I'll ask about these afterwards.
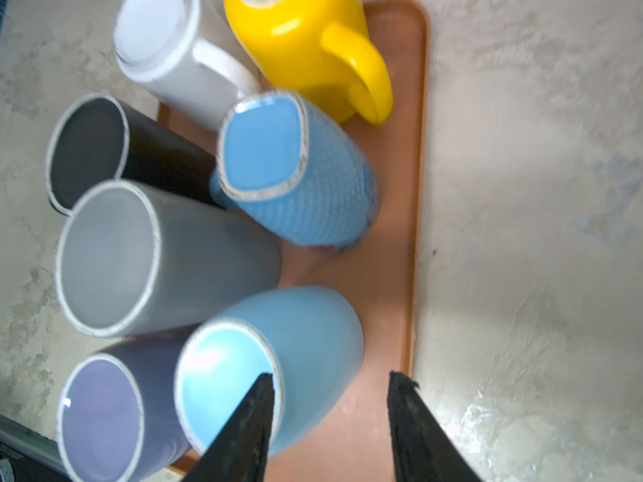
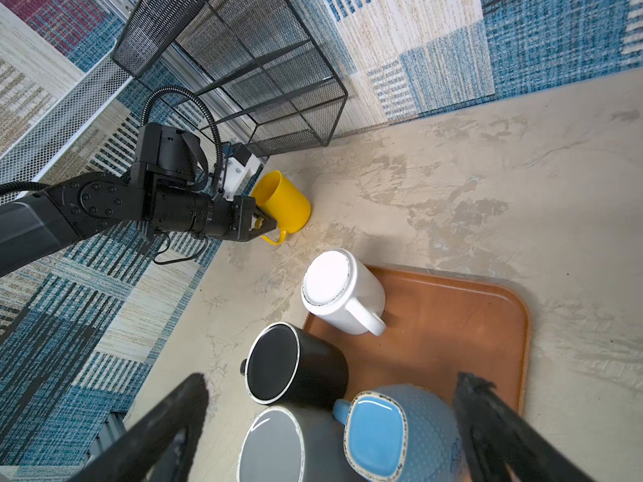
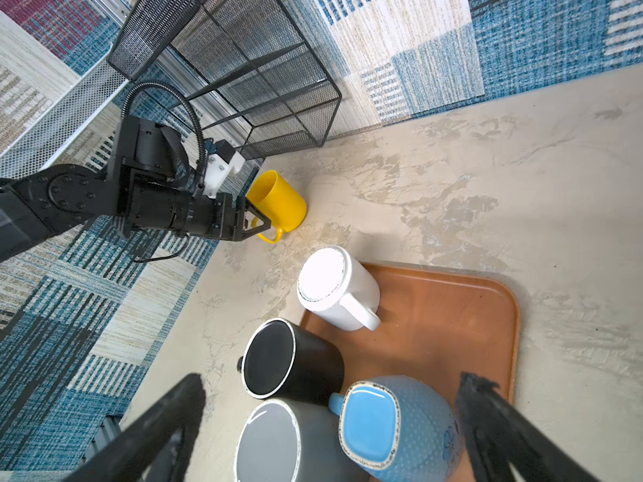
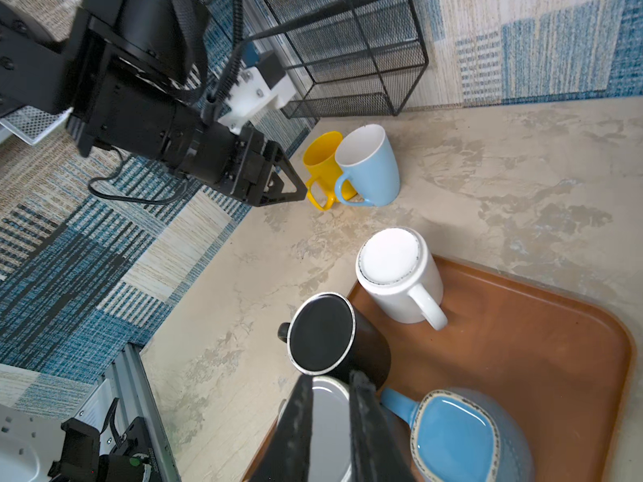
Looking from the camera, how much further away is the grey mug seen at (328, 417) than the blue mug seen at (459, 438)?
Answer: 4.3 centimeters more distance.
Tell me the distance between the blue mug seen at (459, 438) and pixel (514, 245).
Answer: approx 23.0 centimeters
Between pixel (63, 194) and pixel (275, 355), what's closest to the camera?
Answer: Pixel (275, 355), it seems.
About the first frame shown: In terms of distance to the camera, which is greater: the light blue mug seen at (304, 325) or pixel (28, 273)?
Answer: It's pixel (28, 273).
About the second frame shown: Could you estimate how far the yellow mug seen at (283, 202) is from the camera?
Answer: The depth is 49.7 centimeters.
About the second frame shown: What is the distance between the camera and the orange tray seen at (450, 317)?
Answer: Roughly 29.9 centimeters from the viewpoint.
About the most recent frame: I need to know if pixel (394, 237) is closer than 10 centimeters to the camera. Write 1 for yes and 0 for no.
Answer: 0
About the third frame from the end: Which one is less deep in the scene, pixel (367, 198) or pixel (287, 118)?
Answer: Closer: pixel (367, 198)
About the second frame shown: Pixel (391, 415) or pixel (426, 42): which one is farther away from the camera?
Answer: Pixel (426, 42), it's more distant.
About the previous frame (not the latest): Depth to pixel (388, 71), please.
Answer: Roughly 48.3 centimeters.
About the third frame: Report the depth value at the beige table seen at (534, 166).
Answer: Looks like 32.6 centimeters.
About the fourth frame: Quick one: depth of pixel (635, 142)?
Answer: The camera is 30.0 centimeters from pixel (635, 142).
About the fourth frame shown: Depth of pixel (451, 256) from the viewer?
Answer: It's 34.7 centimeters away.
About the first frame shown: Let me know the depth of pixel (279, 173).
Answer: Approximately 12.3 centimeters.
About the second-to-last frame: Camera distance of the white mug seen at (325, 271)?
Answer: The camera is 33.3 centimeters from the white mug seen at (325, 271).
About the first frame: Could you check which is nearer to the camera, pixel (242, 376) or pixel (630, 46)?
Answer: Pixel (242, 376), I think.
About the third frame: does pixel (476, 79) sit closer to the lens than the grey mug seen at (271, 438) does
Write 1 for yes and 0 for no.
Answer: 0
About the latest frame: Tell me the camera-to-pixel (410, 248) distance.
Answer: The depth is 28.5 centimeters.
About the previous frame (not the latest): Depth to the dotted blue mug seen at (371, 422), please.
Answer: Around 20.0 centimeters.
